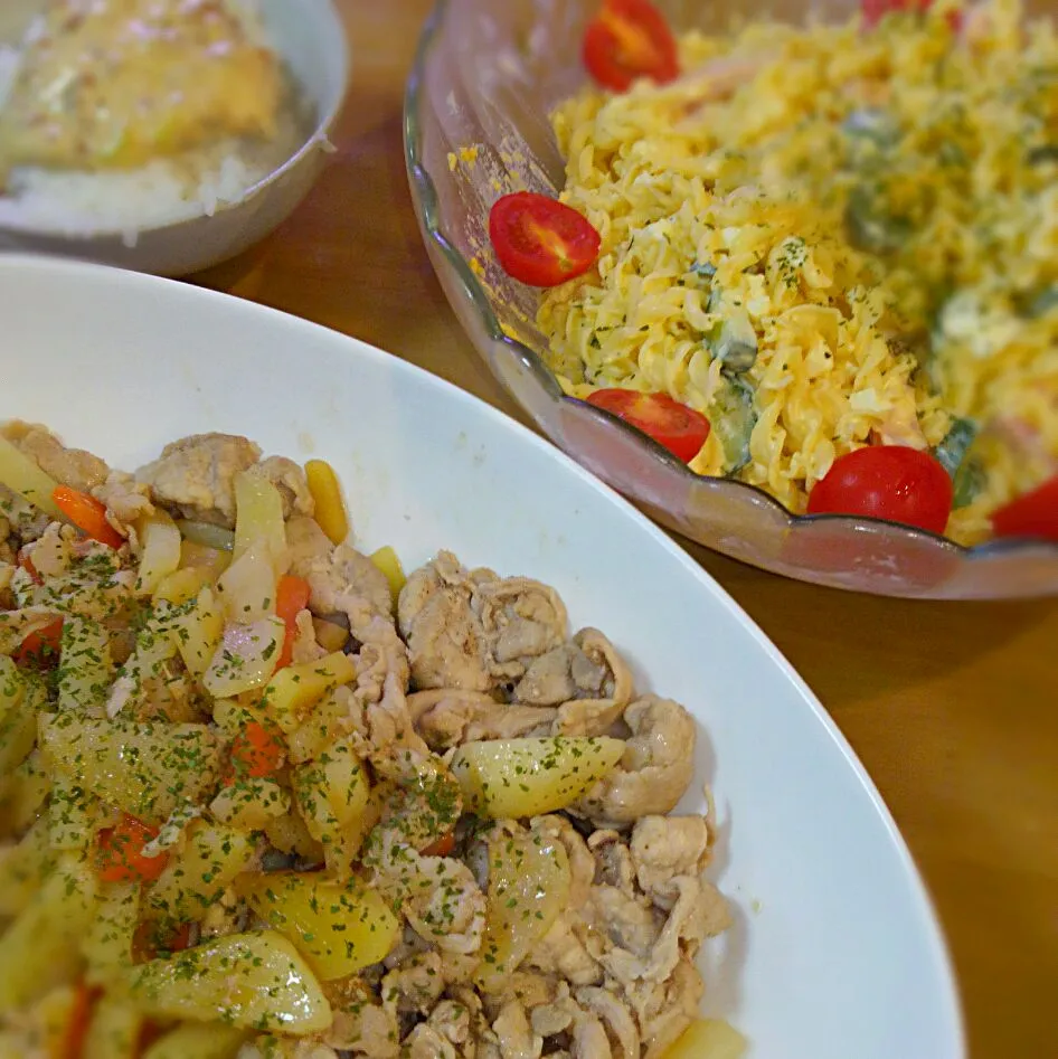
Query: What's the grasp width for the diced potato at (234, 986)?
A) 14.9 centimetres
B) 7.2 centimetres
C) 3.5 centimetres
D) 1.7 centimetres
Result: D)
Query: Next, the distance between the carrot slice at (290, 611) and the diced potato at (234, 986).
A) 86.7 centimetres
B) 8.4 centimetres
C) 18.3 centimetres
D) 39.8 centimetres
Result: B)
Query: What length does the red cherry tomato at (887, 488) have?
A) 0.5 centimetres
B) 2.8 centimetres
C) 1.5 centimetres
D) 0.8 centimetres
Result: B)
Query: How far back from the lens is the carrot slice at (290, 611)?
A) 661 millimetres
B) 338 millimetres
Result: B)
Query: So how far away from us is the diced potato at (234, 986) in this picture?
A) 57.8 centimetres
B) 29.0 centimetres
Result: B)
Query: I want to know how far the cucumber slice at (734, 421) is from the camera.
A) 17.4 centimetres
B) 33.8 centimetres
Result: B)
